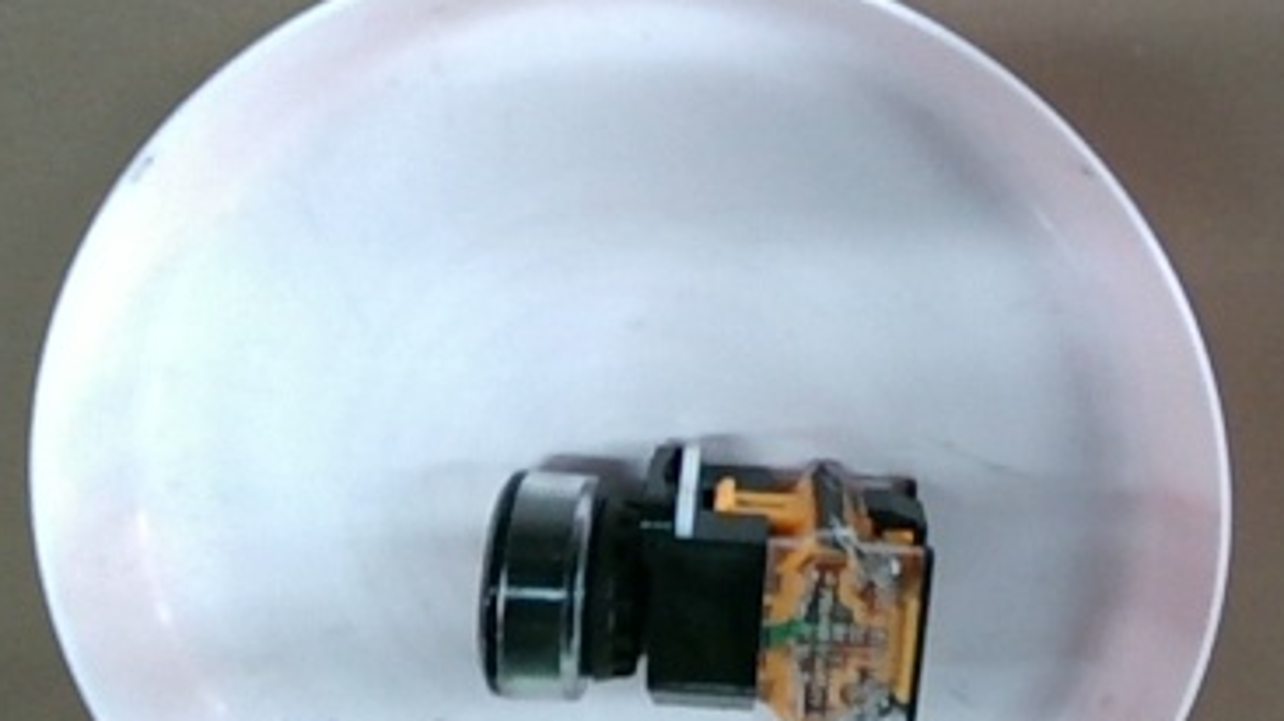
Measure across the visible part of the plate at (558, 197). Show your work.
Actual size ≈ 18.2 cm
Opposite edges: (33, 488), (1226, 488)
Size in the image = 1226 − 33 = 1193 px
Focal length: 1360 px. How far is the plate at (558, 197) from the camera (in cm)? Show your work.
Depth = focal length × actual size ÷ size in the image = 1360 × 18.2 ÷ 1193 = 20.7 cm
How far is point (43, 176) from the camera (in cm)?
21.3
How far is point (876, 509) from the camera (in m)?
0.208
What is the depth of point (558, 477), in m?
0.211
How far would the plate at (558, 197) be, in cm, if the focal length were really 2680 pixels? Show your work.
Depth = focal length × actual size ÷ size in the image = 2680 × 18.2 ÷ 1193 = 40.9 cm
